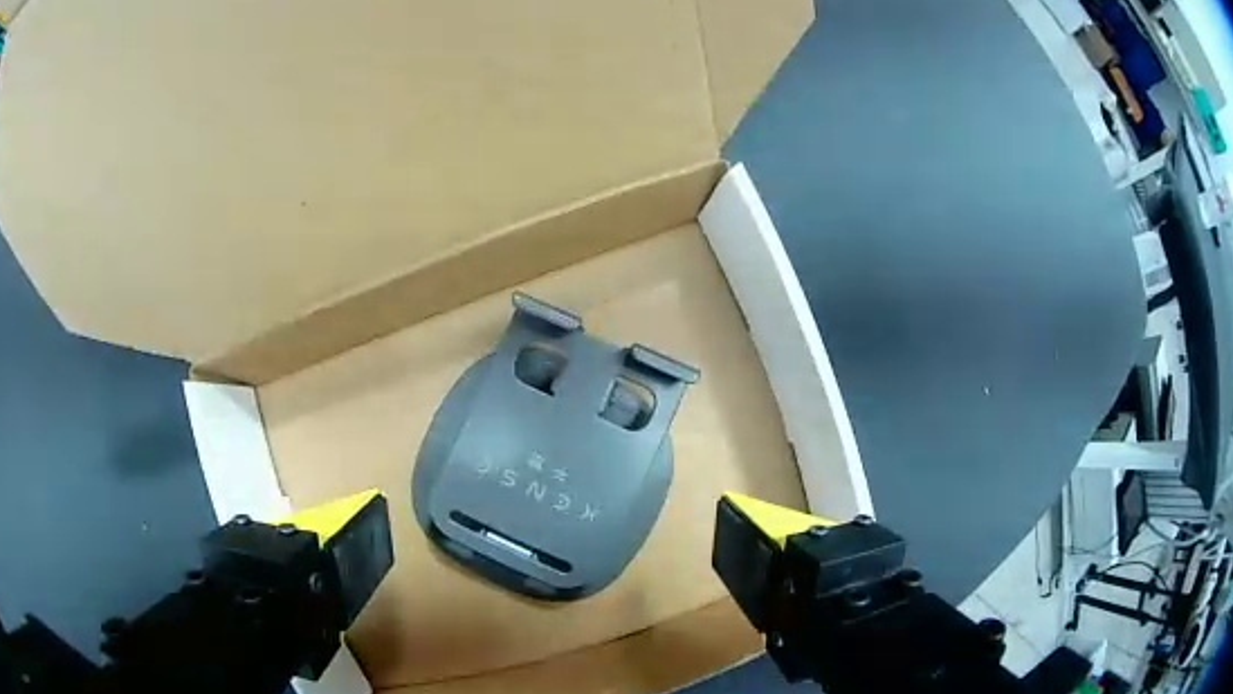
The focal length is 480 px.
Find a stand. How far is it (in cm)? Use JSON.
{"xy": [537, 452], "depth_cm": 13.3}
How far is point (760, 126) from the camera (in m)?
0.171
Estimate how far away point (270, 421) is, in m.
0.158
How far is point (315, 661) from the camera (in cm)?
6.0
